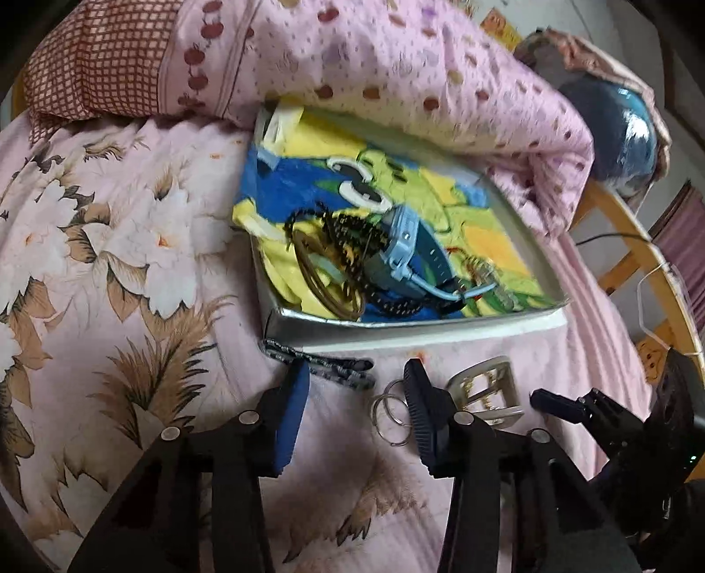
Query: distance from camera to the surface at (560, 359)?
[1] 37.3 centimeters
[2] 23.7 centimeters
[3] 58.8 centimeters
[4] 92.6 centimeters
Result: 2
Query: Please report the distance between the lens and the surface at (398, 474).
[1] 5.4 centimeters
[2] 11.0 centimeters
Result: 2
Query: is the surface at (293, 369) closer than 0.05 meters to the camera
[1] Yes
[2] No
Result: 2
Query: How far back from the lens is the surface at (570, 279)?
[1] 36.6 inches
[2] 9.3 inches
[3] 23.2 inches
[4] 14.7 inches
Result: 4
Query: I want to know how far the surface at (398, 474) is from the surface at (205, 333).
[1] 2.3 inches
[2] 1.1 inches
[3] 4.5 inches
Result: 3
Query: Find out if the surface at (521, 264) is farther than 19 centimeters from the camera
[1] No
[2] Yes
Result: 2
